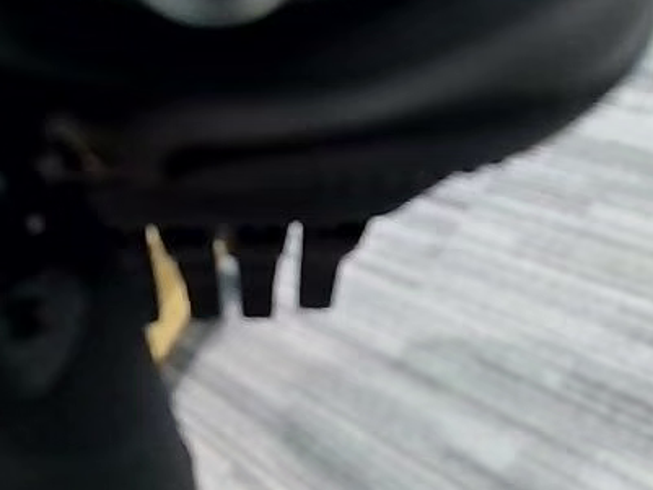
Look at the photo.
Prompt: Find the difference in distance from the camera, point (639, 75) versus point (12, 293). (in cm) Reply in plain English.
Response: Roughly 61.8 centimetres farther from the camera.

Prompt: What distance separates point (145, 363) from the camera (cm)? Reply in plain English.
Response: Maybe 7.4 centimetres.

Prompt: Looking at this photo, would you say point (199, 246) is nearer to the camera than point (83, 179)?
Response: No

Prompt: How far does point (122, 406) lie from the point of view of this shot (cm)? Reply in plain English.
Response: Close to 6.8 centimetres.

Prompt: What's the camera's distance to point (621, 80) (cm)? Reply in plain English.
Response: The camera is 7.2 centimetres from point (621, 80).

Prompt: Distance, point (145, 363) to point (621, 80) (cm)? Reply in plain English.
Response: About 7.6 centimetres, straight-line.

